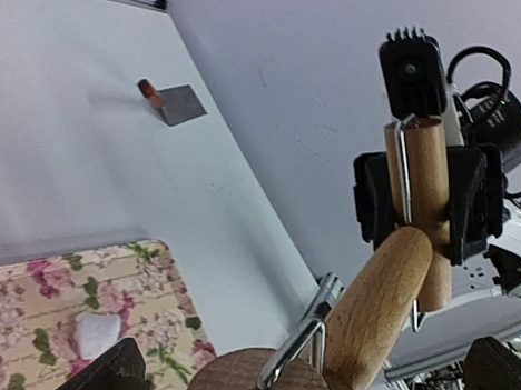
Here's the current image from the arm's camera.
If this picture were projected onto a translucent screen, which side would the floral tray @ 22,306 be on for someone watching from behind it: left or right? right
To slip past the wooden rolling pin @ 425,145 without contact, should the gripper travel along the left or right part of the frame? left
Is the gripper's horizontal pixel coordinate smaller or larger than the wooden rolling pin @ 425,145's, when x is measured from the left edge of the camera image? smaller
